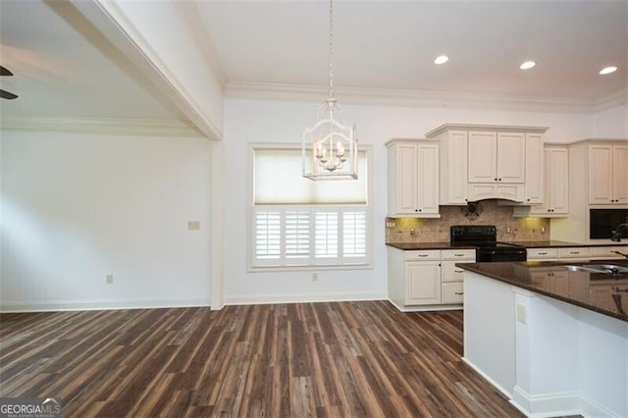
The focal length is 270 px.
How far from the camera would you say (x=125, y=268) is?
4.22 meters

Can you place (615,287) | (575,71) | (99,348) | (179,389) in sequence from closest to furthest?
(615,287), (179,389), (99,348), (575,71)

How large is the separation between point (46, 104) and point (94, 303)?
2944 millimetres

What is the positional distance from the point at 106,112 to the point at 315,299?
426 centimetres

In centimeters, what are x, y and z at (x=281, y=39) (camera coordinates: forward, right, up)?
(313, -38, 198)

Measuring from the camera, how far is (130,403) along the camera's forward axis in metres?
2.10

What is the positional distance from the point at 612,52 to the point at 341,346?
4948 millimetres

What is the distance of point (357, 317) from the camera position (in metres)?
3.75

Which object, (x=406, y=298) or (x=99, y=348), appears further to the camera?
(x=406, y=298)

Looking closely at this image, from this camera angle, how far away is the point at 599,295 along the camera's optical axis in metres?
1.66

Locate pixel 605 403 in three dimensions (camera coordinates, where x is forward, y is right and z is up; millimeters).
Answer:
(1836, 2007, -1339)

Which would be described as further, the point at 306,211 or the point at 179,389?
the point at 306,211

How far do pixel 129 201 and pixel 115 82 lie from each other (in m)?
1.88

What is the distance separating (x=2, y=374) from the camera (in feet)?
8.13

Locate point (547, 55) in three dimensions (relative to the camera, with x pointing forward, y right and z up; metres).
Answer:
(3.44, 3.00, 1.98)

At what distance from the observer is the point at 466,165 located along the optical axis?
4117 mm

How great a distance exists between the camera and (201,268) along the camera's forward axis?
432cm

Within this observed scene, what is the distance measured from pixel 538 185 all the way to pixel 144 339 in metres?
5.99

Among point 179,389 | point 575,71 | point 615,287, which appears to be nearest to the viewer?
point 615,287

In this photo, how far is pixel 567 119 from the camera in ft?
16.0

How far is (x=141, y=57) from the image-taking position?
1788 millimetres

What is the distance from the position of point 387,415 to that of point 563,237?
4627mm

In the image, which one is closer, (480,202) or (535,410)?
(535,410)
